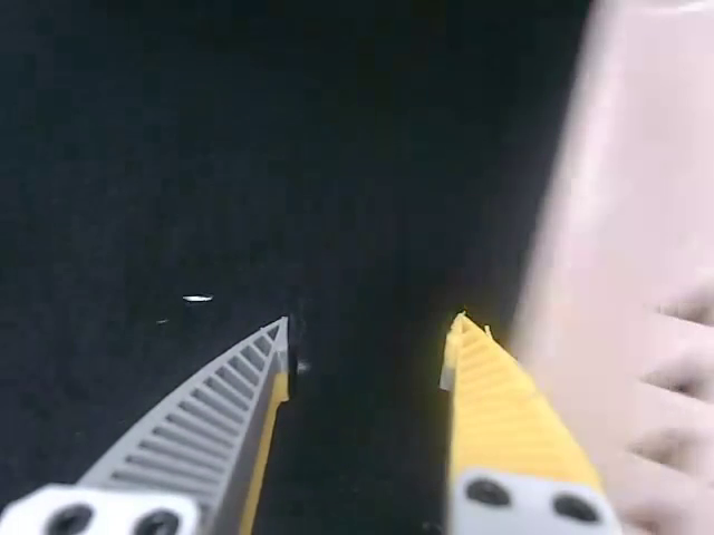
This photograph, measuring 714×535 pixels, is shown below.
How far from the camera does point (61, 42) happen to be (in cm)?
16.4

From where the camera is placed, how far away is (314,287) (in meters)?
0.162

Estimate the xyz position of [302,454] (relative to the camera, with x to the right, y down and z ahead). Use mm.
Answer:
(-13, 62, 162)

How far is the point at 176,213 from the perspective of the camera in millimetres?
161

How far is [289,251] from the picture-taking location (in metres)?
0.162

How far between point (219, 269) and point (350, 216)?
45mm

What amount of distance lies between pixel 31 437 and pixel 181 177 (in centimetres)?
9.4

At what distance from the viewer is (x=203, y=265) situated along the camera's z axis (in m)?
0.161

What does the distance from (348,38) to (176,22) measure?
0.056 meters

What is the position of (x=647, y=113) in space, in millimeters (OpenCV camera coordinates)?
(90, -44, 150)

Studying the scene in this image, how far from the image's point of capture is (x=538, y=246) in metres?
0.156

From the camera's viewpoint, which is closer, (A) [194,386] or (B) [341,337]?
(A) [194,386]

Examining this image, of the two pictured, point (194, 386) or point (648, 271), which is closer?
point (194, 386)

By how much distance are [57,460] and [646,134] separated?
20.6cm

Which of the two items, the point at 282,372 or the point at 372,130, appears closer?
the point at 282,372

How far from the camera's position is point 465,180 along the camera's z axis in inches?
6.44

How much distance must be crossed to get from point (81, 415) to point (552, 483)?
14.1 cm

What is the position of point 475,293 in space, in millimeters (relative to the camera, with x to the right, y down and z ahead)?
(42, 11, 163)

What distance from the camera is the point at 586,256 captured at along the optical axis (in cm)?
15.2

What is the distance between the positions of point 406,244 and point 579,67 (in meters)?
0.081

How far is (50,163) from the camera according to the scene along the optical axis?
16.2cm
